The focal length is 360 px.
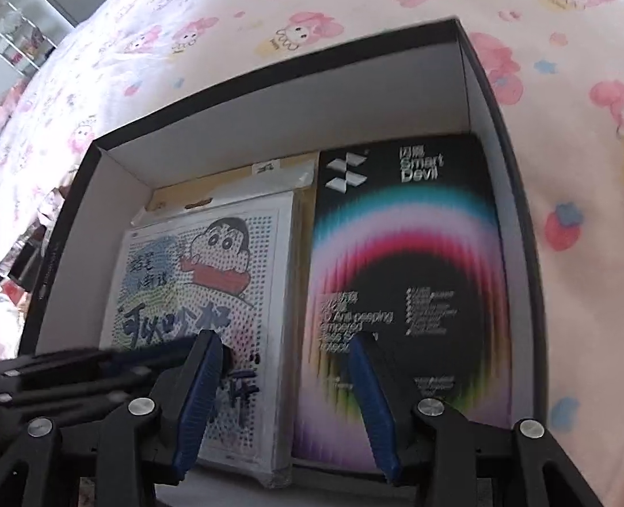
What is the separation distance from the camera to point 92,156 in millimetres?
257

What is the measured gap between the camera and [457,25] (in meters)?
0.142

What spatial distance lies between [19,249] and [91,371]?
410 mm

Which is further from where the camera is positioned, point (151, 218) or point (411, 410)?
point (151, 218)

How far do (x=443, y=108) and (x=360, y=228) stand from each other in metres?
0.098

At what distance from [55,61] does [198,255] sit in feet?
3.670

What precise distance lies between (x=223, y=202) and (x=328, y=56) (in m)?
0.130

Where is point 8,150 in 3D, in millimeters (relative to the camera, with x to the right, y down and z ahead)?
(-766, -262, 626)

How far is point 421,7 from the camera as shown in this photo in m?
0.302

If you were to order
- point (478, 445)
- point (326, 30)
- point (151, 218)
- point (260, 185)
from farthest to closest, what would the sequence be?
point (326, 30) > point (151, 218) > point (260, 185) > point (478, 445)

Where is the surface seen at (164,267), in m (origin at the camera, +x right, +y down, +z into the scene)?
(-0.109, 0.011, 0.246)

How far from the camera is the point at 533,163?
0.196m

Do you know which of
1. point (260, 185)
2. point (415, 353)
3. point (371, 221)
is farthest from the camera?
point (260, 185)

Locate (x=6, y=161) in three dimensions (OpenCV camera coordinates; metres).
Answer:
(-0.736, -0.222, 0.599)

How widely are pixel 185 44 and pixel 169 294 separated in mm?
399

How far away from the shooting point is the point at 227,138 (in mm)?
247

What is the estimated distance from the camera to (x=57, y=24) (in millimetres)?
1787

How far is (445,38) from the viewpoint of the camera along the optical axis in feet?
0.510

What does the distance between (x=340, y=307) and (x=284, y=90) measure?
0.436ft

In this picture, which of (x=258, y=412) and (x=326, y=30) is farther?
(x=326, y=30)

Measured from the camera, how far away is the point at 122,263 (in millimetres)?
271

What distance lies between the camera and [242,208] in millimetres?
236
